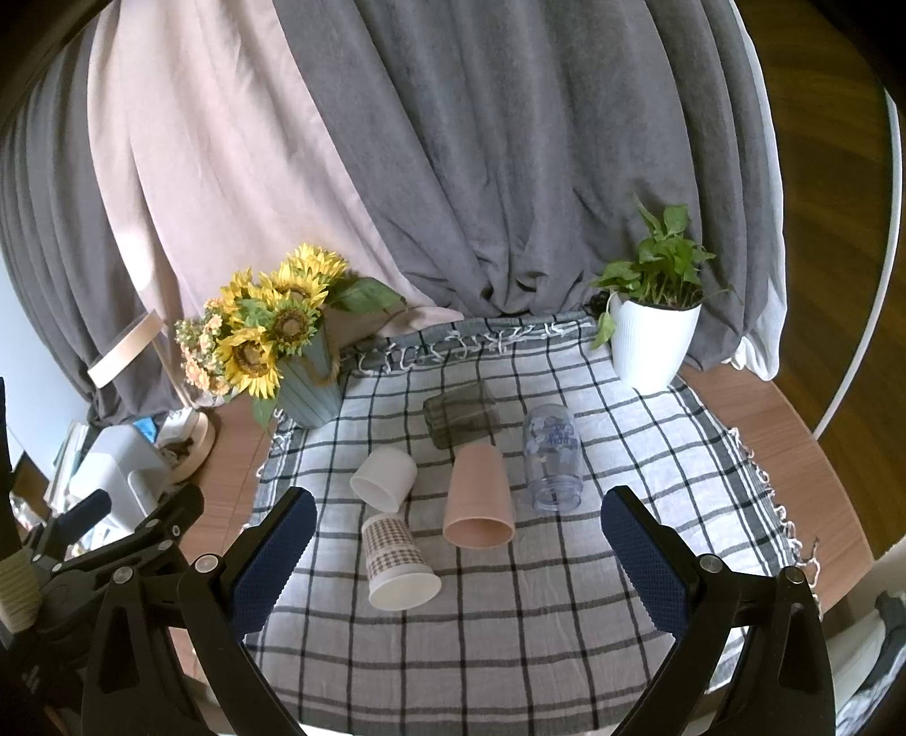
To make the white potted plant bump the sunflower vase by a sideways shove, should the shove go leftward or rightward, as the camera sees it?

leftward

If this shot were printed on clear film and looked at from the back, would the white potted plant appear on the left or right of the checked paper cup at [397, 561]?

left

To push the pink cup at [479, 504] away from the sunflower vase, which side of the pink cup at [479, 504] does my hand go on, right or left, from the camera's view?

left

